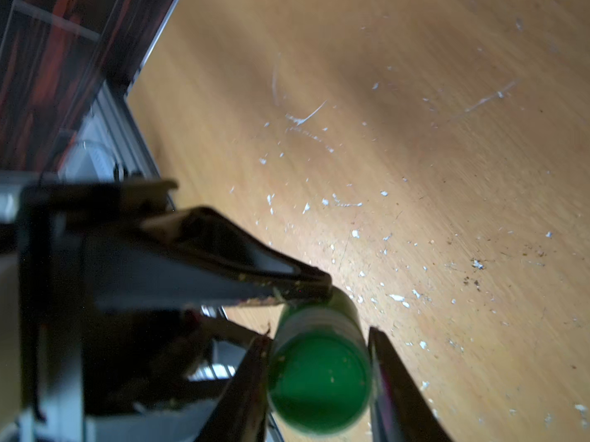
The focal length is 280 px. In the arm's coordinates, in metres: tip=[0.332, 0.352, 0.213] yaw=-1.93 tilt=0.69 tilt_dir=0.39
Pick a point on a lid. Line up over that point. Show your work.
Lid: pixel (341, 299)
Going straight down, the gripper lands at: (311, 350)
Gap right in the picture ~ 0.006 m
Gap up in the picture ~ 0.014 m
Picture right, in the arm's axes = (cos(yaw), sin(yaw)) = (cos(-1.93), sin(-1.93)) = (-0.352, -0.936)
Picture up, in the arm's axes = (-sin(yaw), cos(yaw)) = (0.936, -0.352)
Move = gap right * picture right + gap up * picture up = 0.006 * (-0.352, -0.936) + 0.014 * (0.936, -0.352) = (0.011, -0.011) m
New position = tip + move = (0.332, 0.352) + (0.011, -0.011) = (0.343, 0.341) m
Length of the move = sqrt(0.011**2 + (-0.011)**2) = 0.016 m
Lined up already (within 0.02 m)? 0.016 < 0.02, so yes
